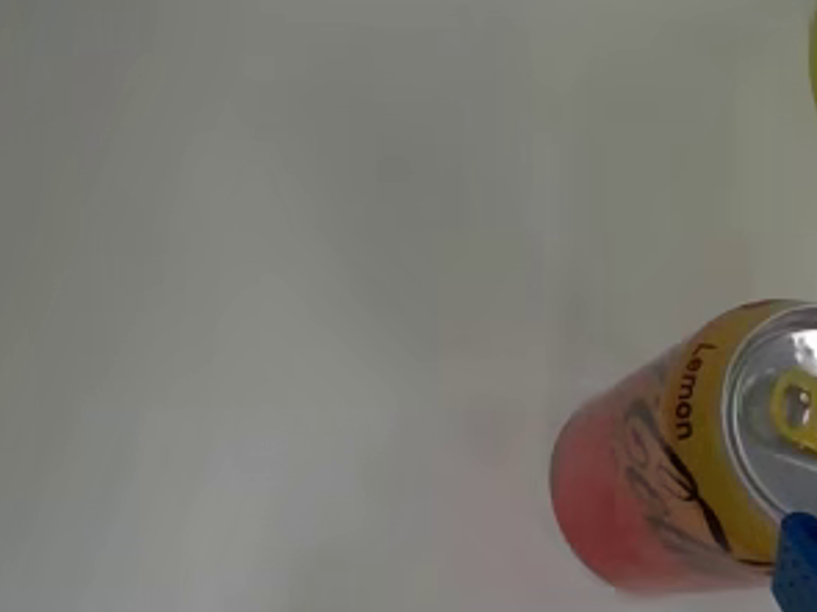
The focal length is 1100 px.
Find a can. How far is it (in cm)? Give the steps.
Pixel: (702, 455)
Edge pixels: (724, 313), (769, 575)
Span in pixels = √((769 - 724)² + (575 - 313)²) = 266 px
True span ≈ 5.9 cm
Distance = focal length × true span / span in pixels = 1100 × 5.9 / 266 = 24.4 cm
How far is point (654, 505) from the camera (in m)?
0.26
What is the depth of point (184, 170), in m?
0.37
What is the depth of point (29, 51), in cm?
36.7
